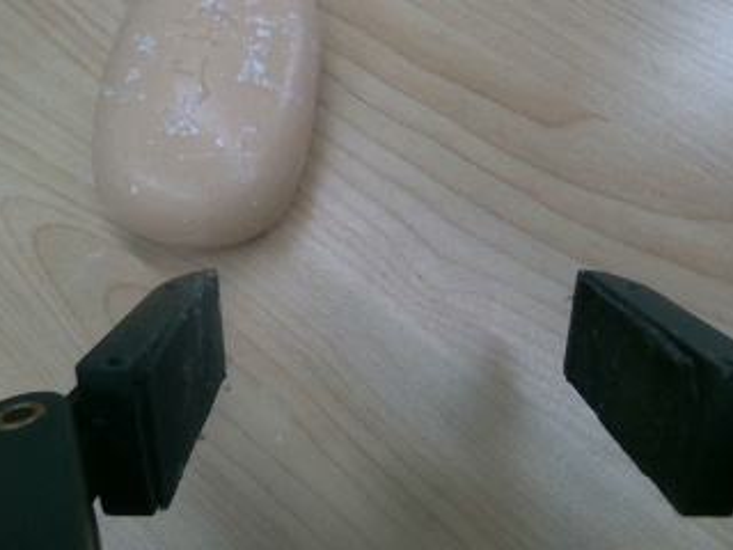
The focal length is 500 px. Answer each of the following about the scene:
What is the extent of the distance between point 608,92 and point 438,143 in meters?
0.056

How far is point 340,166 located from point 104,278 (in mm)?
73

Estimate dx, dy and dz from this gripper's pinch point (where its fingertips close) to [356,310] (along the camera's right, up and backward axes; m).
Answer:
(-0.009, -0.003, -0.020)

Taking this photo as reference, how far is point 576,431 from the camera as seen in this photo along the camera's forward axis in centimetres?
12.4

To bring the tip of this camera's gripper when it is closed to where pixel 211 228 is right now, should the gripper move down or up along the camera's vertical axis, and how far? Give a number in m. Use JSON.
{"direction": "up", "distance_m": 0.018}

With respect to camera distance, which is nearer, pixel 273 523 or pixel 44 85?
pixel 273 523

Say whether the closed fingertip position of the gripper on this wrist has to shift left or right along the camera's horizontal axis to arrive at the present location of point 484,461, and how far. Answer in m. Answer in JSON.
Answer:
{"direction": "right", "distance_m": 0.022}

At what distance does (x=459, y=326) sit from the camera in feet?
0.432

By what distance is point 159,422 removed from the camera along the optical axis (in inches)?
2.67

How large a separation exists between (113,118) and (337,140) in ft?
0.199

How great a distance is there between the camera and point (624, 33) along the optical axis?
0.161 meters

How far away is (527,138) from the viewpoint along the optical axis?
0.149 meters

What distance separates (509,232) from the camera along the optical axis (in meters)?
0.140

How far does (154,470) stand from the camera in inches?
2.65

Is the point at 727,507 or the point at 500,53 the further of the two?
the point at 500,53

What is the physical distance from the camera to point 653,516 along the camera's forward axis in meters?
0.118

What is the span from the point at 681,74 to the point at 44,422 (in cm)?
18.6

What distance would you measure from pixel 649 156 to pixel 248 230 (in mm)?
117

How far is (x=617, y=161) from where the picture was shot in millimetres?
146

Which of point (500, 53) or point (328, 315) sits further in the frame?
point (500, 53)

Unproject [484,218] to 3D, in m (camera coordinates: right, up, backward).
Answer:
(0.033, 0.016, -0.141)

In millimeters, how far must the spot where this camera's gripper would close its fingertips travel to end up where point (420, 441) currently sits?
37

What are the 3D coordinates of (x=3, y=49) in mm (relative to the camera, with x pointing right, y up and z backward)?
(-119, 74, -159)

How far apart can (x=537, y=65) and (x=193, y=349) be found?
136 millimetres

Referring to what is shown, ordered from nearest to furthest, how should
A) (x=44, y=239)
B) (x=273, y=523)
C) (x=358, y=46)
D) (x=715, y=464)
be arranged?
1. (x=715, y=464)
2. (x=273, y=523)
3. (x=44, y=239)
4. (x=358, y=46)

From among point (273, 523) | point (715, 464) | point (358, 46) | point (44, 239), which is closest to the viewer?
point (715, 464)

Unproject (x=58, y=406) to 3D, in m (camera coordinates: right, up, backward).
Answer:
(-0.039, -0.017, -0.062)
